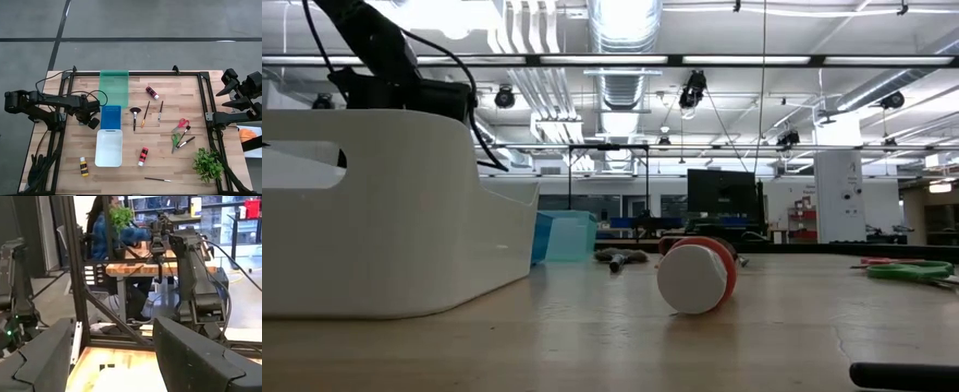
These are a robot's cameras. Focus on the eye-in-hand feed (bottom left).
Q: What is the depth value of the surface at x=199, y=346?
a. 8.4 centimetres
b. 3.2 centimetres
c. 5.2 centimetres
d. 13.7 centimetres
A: a
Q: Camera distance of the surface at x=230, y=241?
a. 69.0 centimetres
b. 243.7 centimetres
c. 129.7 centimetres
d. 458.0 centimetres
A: d
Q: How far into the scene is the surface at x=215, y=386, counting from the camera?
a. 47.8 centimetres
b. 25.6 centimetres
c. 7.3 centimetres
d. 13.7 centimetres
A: c
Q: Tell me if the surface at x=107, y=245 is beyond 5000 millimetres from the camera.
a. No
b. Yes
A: a
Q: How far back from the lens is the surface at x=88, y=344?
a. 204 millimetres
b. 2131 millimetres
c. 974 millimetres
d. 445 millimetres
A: c
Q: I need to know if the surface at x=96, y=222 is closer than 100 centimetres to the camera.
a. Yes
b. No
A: b
